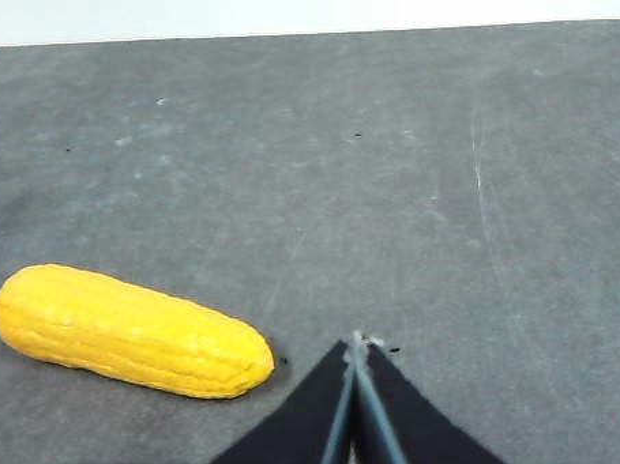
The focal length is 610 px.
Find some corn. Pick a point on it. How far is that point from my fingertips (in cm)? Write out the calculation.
Where the fingertips would meet: at (360, 354), depth ≈ 13.4 cm
Corn: at (134, 334), depth ≈ 26.2 cm
Ahead = object depth - fingertip depth = 26.2 - 13.4 = 12.8 cm
Right of the fingertips ≈ -9.6 cm
Down from the fingertips ≈ 1.6 cm
Distance = √(ahead² + right² + down²) = √(12.8² + (-9.6)² + 1.6²) = 16.1 cm
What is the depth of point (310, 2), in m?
0.691
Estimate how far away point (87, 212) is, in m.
0.400
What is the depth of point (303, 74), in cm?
61.3
